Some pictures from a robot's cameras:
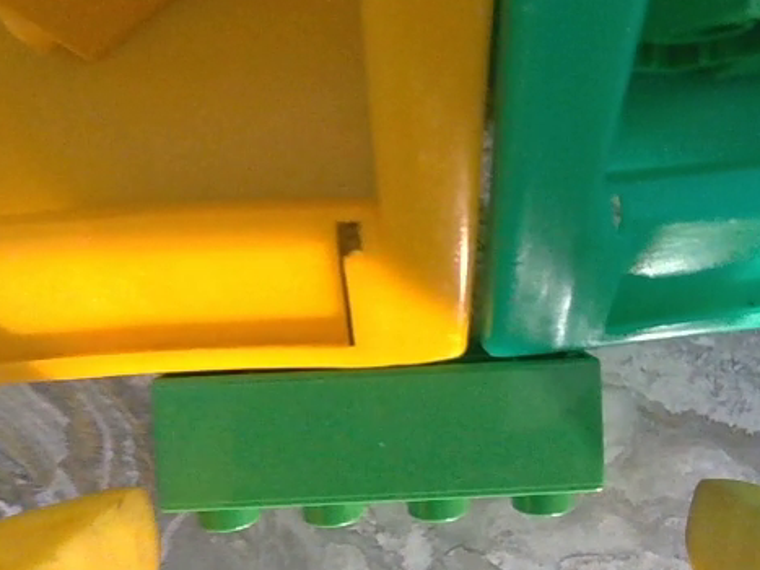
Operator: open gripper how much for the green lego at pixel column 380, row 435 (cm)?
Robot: 1.9
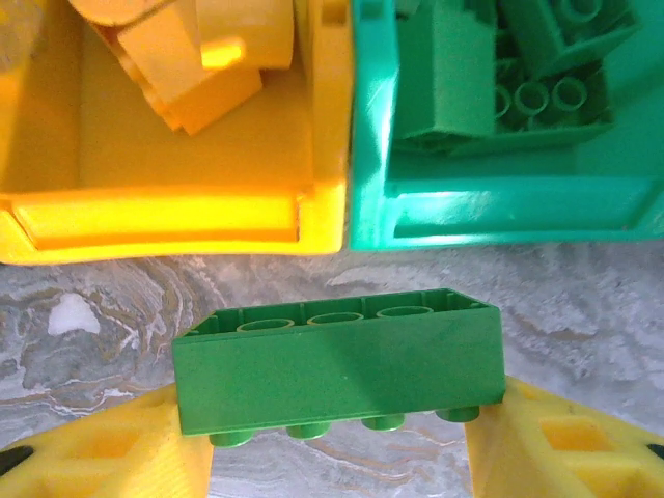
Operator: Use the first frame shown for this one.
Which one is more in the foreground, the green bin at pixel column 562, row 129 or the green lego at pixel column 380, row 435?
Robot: green bin
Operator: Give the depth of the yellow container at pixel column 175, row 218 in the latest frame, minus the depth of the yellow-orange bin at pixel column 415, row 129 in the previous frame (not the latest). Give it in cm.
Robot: 7.6
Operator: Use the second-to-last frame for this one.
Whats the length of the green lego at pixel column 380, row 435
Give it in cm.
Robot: 6.3
